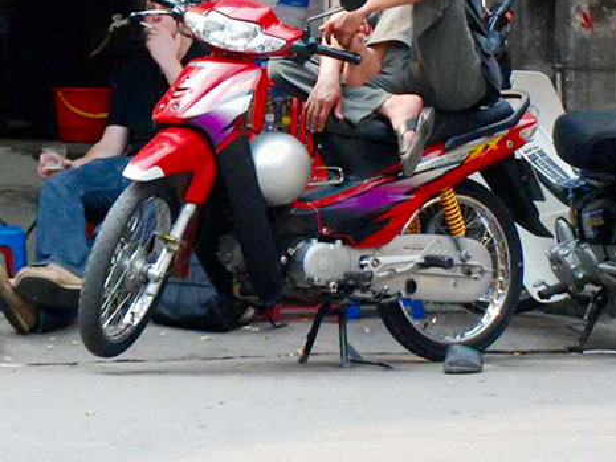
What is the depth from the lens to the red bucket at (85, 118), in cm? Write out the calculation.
Edge pixels: (83, 86), (83, 143)
Physical size across the line of sight ≈ 24.1 cm
Size in pixels = 143 - 86 = 57 px
Focal length ≈ 4450 px
Distance from the camera = focal length * physical size / size in pixels = 4450 * 24.1 / 57 = 1881.5 cm
